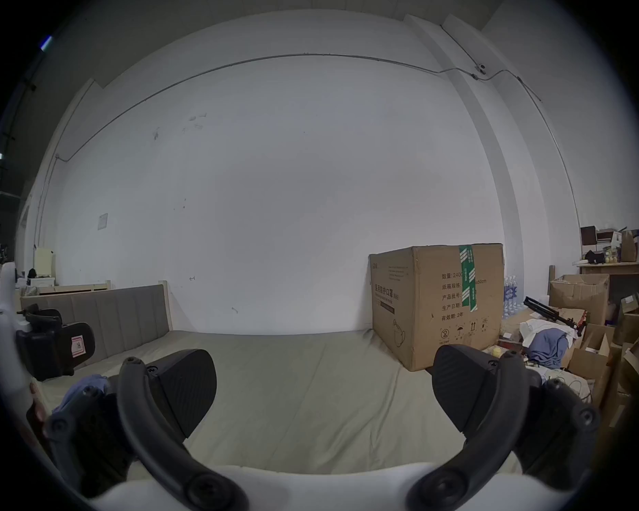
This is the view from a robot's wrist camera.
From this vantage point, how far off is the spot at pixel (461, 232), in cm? Its depth is about 130.2 cm.
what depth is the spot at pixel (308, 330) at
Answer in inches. The spot at pixel (308, 330) sits about 48.0 in away.
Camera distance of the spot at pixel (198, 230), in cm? 123.4 cm from the camera.
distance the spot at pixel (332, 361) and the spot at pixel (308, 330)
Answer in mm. approx 447 mm
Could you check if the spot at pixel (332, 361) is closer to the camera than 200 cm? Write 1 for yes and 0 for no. 1
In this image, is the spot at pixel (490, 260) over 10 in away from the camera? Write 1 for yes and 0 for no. 1
